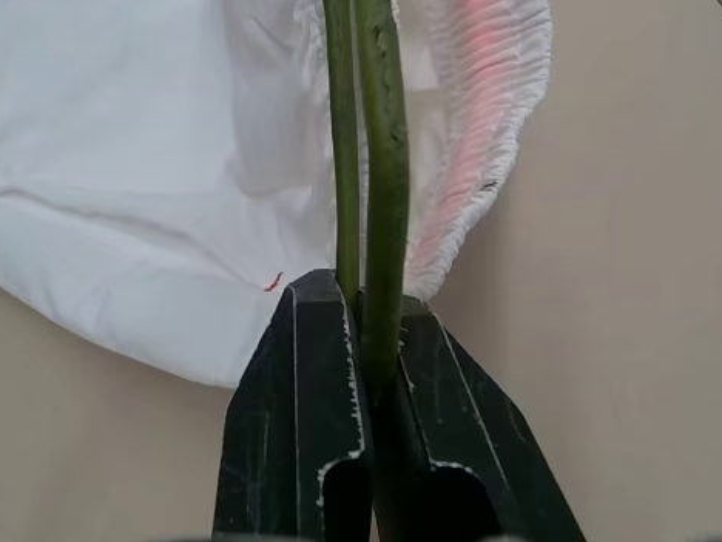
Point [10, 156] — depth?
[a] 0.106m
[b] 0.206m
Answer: b
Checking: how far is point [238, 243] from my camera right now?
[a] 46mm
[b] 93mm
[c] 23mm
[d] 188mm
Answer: d
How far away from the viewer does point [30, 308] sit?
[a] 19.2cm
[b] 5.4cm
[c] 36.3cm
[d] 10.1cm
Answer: a
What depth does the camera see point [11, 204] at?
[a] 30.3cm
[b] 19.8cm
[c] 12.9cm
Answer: b
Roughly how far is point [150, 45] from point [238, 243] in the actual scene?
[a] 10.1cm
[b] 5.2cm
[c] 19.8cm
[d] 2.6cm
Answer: a
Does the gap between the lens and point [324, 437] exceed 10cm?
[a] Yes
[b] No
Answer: b
